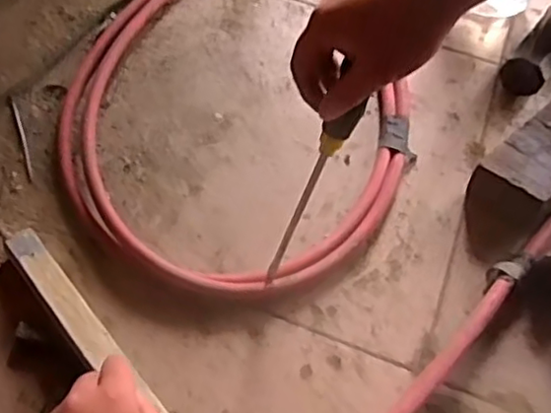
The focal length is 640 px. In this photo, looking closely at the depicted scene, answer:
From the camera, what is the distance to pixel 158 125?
0.68m

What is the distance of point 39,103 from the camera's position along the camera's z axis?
0.68 meters

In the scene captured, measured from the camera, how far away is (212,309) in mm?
597

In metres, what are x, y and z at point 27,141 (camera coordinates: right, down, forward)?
(-0.262, -0.069, 0.653)

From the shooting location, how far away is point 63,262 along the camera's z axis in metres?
0.59

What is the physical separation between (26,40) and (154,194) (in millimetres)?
252

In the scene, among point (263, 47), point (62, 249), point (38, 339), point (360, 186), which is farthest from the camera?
point (263, 47)

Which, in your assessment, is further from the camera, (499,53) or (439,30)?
(499,53)

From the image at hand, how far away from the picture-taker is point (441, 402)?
582mm

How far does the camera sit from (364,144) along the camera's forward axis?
0.71 meters

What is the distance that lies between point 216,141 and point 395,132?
19.0cm

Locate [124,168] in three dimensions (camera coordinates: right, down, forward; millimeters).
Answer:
(-157, -40, 654)

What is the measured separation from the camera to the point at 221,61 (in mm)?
742

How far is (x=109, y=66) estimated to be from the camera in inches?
27.80

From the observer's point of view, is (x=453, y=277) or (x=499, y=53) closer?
(x=453, y=277)

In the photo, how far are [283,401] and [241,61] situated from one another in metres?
0.39

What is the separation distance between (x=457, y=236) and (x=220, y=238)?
9.39 inches

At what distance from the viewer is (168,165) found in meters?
0.66

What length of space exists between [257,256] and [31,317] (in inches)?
8.60

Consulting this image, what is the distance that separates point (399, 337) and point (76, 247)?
31.8cm

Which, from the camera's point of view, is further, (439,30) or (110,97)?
(110,97)

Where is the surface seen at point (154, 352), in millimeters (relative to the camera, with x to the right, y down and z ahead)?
(-110, 132, 565)

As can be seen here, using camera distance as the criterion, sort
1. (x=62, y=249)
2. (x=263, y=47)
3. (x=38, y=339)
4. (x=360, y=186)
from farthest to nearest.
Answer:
(x=263, y=47) > (x=360, y=186) > (x=62, y=249) > (x=38, y=339)
